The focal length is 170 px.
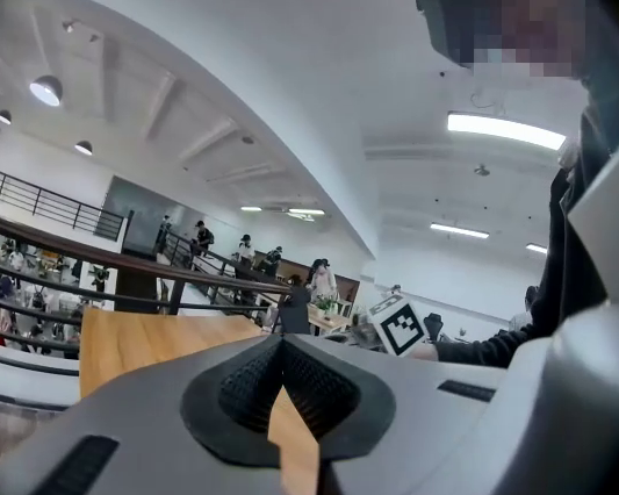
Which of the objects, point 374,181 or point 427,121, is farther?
point 374,181

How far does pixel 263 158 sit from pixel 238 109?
3272mm

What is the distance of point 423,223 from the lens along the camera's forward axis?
4247 millimetres

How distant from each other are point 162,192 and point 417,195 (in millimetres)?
7122

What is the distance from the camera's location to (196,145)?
3.793 m

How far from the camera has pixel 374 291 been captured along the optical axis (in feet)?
15.333

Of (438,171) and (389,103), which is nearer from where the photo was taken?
(389,103)

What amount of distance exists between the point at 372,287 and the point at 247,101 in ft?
15.780

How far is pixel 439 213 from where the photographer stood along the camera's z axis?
11.831 feet

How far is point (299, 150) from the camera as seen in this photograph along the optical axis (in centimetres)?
135.7

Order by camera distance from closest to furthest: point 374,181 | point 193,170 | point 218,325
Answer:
point 218,325
point 374,181
point 193,170

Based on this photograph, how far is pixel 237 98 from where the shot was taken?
85.5 cm

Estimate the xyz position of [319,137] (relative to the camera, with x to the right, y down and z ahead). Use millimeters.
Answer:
(126, -1079, 1595)

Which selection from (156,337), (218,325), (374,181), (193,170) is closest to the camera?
(156,337)

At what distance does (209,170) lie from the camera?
16.241ft

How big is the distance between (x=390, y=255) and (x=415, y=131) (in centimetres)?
323.6

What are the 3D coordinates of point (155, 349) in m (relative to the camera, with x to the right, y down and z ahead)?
(-0.535, 0.366, 0.429)

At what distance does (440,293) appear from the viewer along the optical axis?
396.4 centimetres

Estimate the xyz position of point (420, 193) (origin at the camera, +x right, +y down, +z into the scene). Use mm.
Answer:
(2290, -1092, 3312)

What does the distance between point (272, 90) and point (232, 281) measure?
1.416 m

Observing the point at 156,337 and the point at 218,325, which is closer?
the point at 156,337

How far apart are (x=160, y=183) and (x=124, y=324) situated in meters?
6.112

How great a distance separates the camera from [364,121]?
2.289 metres
